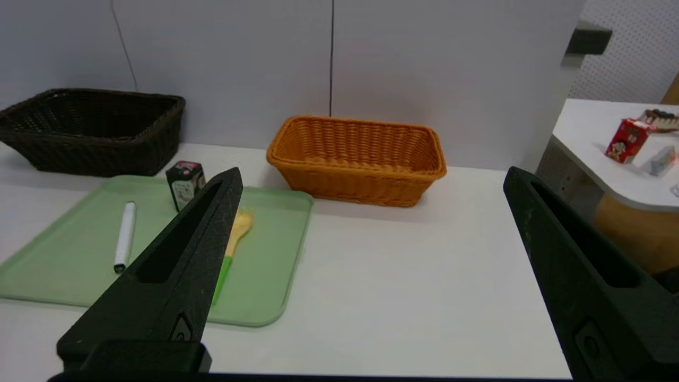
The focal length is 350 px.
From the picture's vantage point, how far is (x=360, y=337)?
39.1 centimetres

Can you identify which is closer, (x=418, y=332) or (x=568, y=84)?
(x=418, y=332)

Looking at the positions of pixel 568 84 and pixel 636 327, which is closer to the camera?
pixel 636 327

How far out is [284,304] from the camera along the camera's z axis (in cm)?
41.9

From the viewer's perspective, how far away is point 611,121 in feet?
3.159

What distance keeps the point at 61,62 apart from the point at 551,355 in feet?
3.160

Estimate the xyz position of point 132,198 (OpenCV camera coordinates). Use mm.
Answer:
(-354, 9, 579)

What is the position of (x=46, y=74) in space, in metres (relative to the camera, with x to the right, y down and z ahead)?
(-0.611, -0.245, 0.704)

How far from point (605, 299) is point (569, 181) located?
1.059m

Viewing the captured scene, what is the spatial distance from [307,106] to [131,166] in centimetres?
34.0

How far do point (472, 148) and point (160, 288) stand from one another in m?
0.710

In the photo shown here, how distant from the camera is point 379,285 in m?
0.454

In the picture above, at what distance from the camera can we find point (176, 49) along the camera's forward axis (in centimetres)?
64.6

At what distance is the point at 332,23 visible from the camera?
592 mm

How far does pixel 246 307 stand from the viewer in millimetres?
415

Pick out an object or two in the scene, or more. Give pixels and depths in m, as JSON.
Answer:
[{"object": "separate white table", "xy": [589, 136], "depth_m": 0.876}, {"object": "red carton", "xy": [629, 140], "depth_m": 0.756}]

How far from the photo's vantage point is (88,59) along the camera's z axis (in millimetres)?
676
